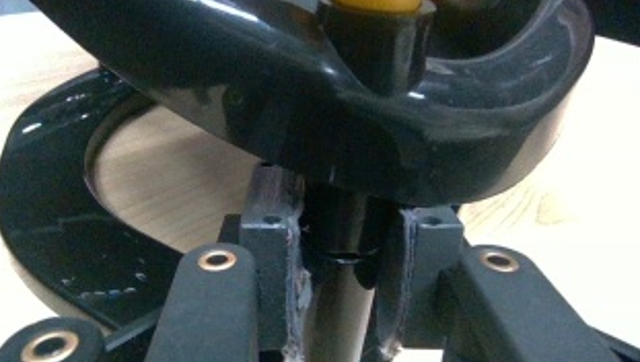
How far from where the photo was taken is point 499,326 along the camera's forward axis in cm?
6.3

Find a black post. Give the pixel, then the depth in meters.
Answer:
(346, 321), 0.093 meters

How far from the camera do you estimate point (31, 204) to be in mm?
179

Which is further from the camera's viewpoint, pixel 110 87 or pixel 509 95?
pixel 110 87

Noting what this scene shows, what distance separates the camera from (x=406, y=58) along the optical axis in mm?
64

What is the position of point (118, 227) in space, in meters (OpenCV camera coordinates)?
(-0.081, 0.019, 0.175)

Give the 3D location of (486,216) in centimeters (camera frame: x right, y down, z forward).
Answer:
(7.9, 1.7, 21.9)

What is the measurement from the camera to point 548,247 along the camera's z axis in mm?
205

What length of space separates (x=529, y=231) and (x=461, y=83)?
15.2cm

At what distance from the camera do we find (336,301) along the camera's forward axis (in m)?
0.09

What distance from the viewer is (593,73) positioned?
0.41 meters

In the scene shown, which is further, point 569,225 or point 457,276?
point 569,225

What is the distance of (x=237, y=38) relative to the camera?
0.07 meters

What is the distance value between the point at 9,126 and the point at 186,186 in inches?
4.97

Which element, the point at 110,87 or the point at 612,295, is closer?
the point at 612,295

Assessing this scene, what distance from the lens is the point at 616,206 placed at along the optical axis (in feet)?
0.78

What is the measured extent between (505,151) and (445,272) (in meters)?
0.03

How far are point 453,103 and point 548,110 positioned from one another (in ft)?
0.09
